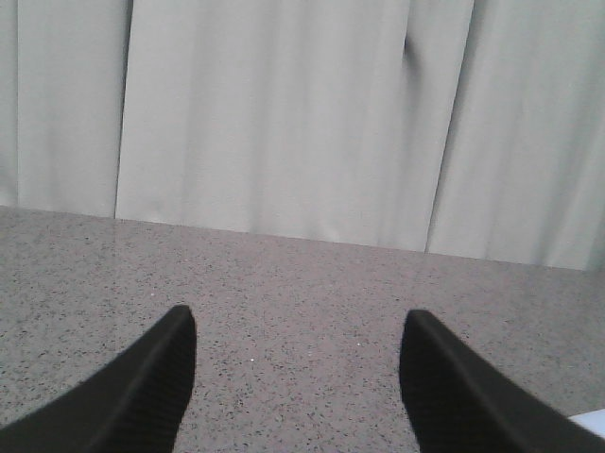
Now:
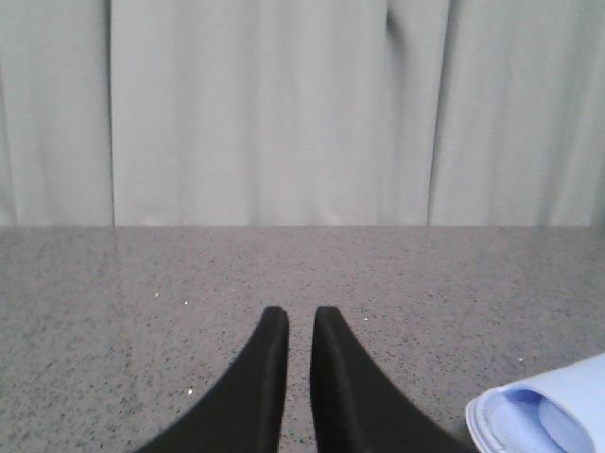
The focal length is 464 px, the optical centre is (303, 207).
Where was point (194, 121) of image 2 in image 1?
[208, 123]
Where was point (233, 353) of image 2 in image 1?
[225, 364]
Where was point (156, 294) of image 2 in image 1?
[152, 294]
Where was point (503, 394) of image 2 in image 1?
hidden
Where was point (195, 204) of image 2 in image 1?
[198, 205]
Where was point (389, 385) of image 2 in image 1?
on the gripper
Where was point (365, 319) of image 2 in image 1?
[357, 344]
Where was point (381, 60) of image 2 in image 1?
[399, 86]
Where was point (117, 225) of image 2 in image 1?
[118, 218]
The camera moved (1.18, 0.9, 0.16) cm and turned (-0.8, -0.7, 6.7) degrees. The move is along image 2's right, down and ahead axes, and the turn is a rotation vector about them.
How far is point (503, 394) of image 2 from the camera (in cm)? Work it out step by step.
Match in image 1: hidden, so can't triangulate
Estimated depth: about 29.5 cm
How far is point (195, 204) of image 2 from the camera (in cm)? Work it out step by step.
Match in image 1: (198, 205)
Lens distortion: small
Corrected for the turn = (198, 205) rotated by (0.8, 0.7, -6.7) degrees = (204, 210)
Shift in x = 204 - 195 = 9 px, too small to triangulate
Estimated depth: about 62.3 cm
